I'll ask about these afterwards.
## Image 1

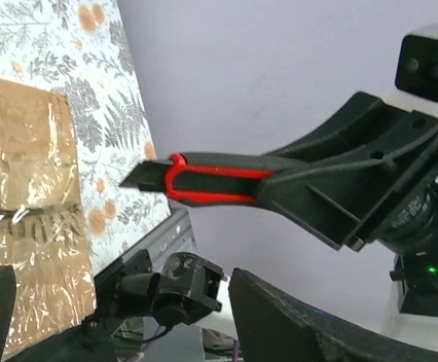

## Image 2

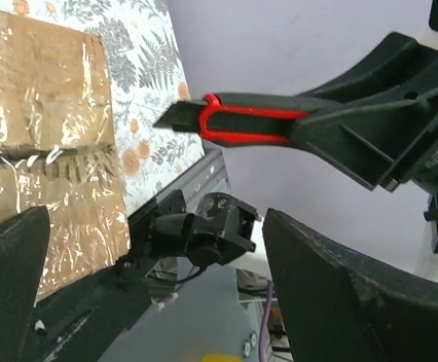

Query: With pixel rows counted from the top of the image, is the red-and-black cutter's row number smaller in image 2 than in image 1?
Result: yes
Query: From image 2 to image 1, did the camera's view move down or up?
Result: up
